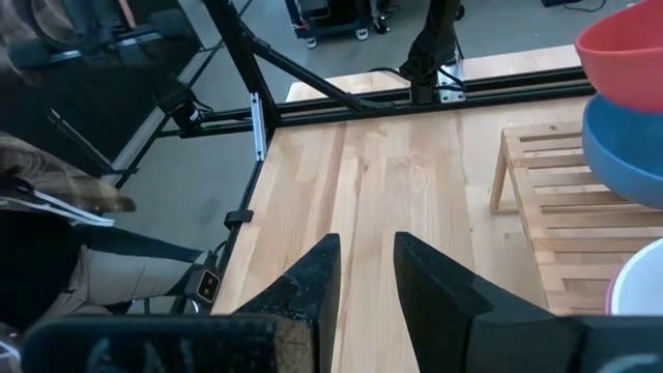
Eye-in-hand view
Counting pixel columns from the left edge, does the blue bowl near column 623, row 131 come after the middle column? yes
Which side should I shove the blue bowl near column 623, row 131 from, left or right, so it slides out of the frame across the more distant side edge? right
